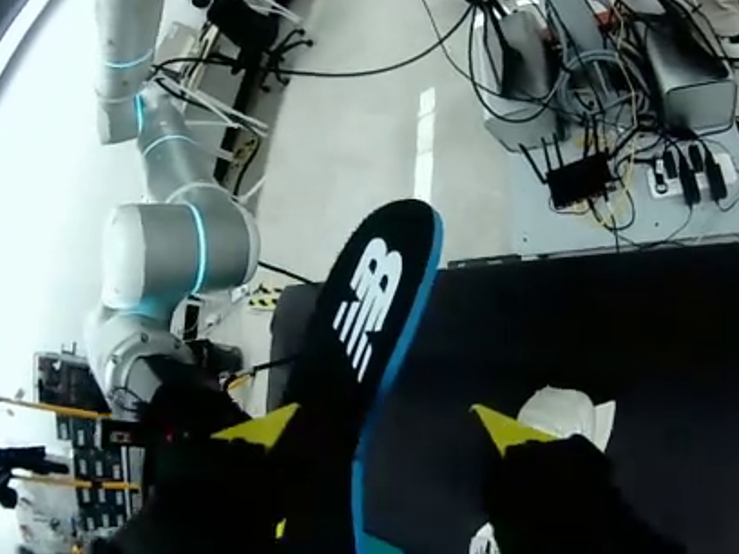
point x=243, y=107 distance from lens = 329.3 centimeters.
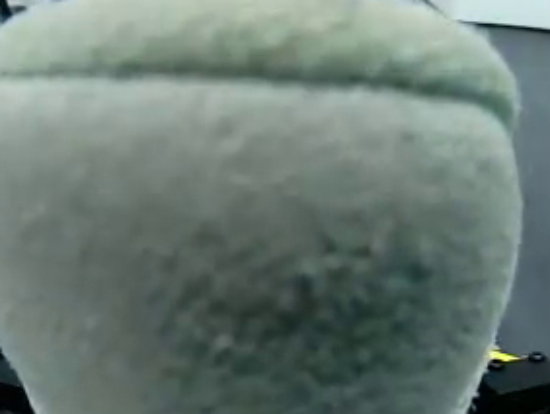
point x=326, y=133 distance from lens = 3.6 centimeters.
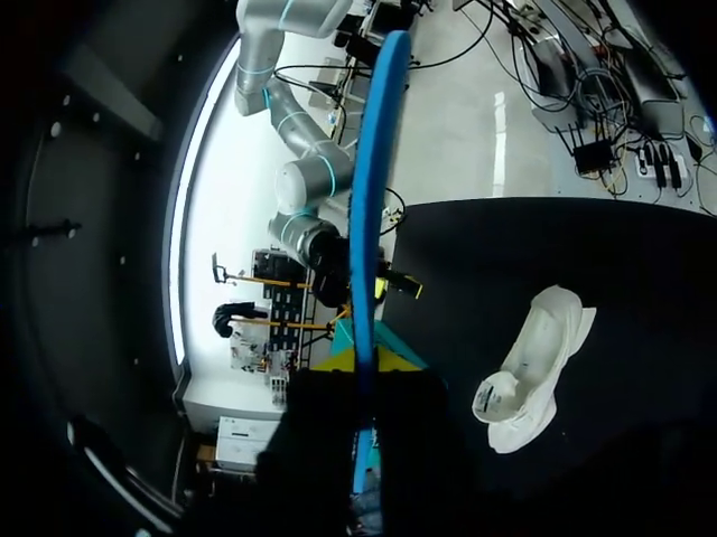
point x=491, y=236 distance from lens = 41.8 centimeters.
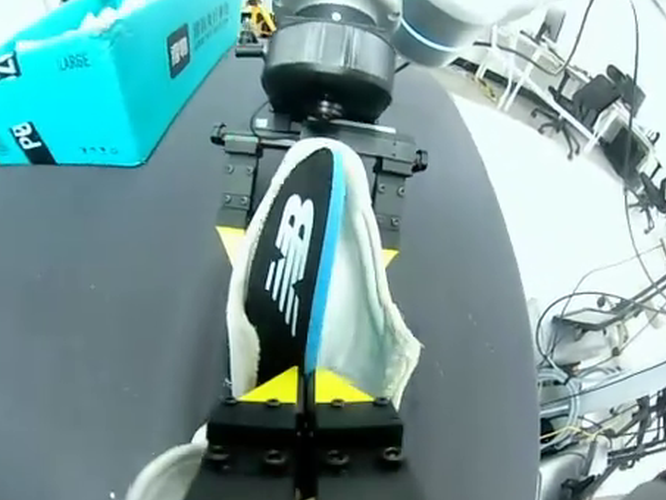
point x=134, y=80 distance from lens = 20.4 centimeters.
